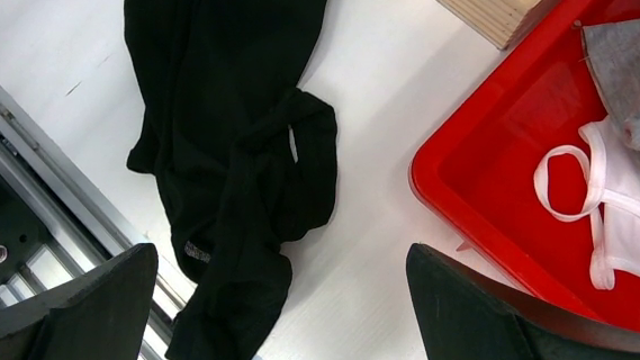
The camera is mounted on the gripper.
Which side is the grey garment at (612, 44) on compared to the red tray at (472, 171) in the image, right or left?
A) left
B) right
B
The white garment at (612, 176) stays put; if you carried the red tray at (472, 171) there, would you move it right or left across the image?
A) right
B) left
A
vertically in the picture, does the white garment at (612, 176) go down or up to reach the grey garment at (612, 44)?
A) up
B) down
A
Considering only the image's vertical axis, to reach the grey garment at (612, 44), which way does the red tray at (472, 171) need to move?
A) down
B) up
B
